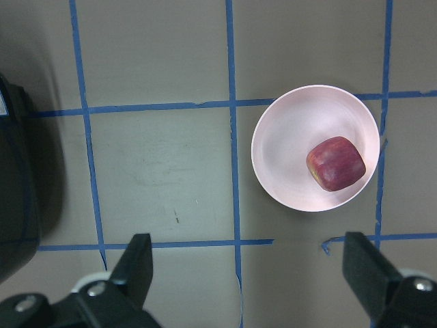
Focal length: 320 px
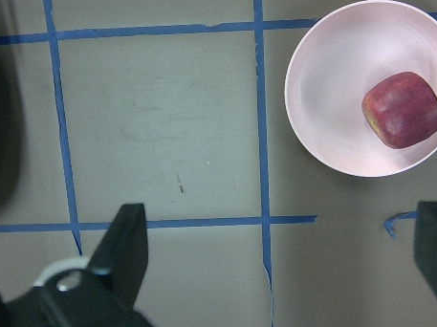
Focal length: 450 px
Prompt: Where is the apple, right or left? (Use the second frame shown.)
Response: right

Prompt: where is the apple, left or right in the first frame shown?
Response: right

